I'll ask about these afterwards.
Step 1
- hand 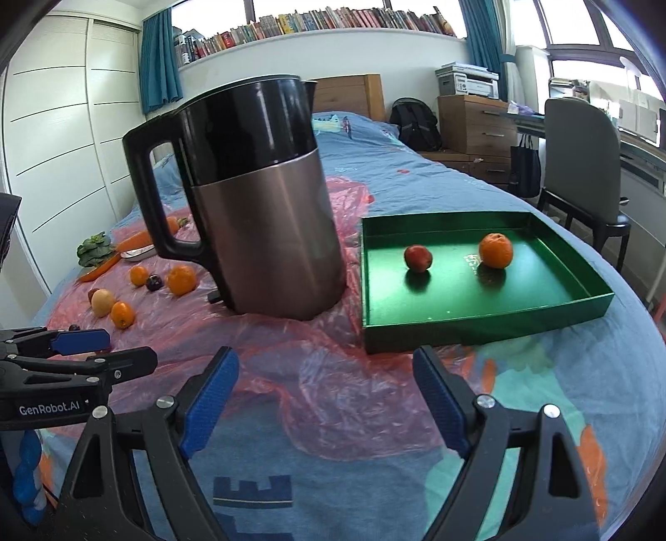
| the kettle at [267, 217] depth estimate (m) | 0.204 |
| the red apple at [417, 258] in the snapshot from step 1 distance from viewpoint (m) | 0.271 |
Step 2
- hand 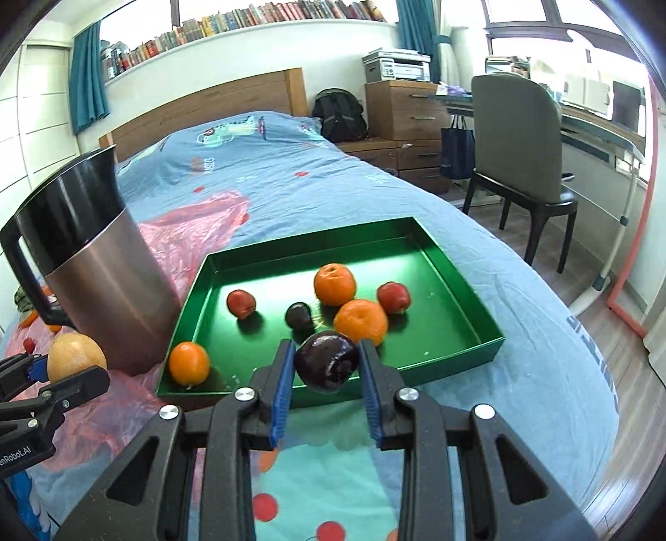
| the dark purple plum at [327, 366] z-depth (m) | 0.105 |
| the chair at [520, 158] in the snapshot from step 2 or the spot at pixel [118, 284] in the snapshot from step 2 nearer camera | spot at pixel [118, 284] in the snapshot from step 2 |
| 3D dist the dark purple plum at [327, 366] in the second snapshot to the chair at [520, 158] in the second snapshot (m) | 0.989 |
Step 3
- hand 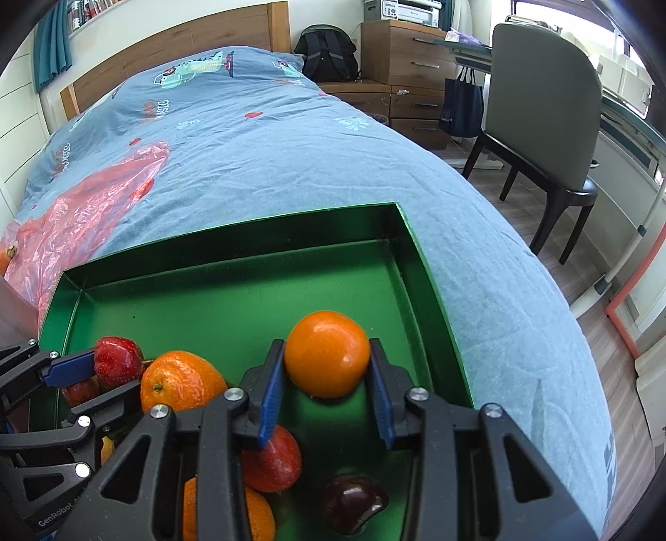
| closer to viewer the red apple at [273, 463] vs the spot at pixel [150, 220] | red apple at [273, 463] |
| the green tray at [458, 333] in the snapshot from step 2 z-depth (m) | 0.216 |
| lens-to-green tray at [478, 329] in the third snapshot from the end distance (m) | 0.182 |
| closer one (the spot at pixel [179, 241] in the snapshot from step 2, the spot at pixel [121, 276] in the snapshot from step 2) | spot at pixel [121, 276] in the snapshot from step 2 |
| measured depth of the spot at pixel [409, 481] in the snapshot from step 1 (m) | 0.115 |
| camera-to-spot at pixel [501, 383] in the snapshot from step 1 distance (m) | 0.154 |
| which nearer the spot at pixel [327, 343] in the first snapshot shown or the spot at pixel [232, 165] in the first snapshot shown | spot at pixel [232, 165] in the first snapshot shown |
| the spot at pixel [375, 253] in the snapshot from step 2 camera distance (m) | 0.330 |
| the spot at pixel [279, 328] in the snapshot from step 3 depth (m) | 0.142 |
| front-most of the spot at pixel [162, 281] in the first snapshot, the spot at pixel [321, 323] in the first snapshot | spot at pixel [321, 323] in the first snapshot |
